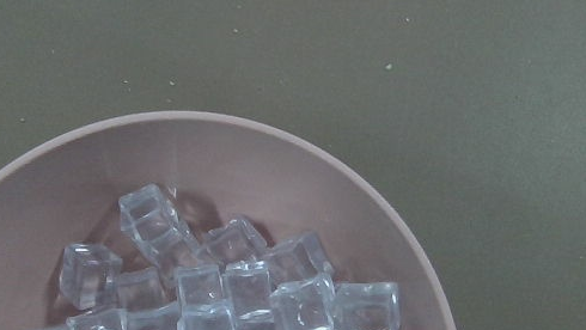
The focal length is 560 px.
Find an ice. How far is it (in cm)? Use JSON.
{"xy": [91, 267], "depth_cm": 23.8}
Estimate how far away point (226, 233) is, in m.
0.250
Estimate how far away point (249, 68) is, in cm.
31.7
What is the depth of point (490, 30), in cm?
34.1
